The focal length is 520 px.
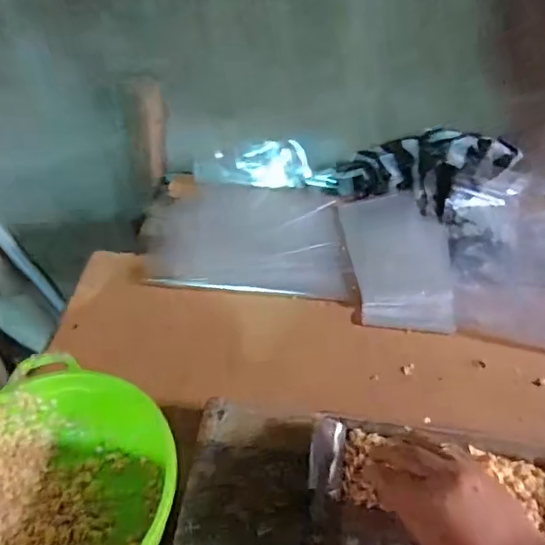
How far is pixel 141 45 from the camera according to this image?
70.5 centimetres

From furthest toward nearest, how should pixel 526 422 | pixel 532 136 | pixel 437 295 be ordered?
1. pixel 532 136
2. pixel 437 295
3. pixel 526 422

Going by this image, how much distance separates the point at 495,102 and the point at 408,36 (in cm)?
15.2

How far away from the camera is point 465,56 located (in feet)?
2.171

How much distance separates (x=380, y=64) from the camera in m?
0.684

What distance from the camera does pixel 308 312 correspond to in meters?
0.658

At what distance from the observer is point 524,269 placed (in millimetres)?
710

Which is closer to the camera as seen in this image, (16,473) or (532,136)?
(16,473)

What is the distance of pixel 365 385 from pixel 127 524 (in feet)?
0.932

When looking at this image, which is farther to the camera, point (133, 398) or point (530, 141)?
point (530, 141)

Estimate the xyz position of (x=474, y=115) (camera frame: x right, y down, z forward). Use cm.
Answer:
(27.8, -21.5, 71.9)

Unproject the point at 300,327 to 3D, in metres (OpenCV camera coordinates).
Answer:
(0.034, 0.068, 0.648)

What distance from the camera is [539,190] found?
0.766 m

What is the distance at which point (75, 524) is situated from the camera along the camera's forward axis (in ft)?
1.587

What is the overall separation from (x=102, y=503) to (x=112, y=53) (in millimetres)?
564

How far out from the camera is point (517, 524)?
35.1 centimetres

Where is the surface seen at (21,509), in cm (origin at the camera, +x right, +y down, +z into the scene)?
(-24.2, 22.8, 50.4)

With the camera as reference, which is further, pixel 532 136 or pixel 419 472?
pixel 532 136

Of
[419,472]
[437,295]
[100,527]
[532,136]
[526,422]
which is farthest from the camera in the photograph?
[532,136]

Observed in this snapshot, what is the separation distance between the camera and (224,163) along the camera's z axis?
0.822 m

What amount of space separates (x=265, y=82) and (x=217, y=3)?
115 mm

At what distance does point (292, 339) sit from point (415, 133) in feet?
1.145

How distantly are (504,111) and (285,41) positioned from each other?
0.309m
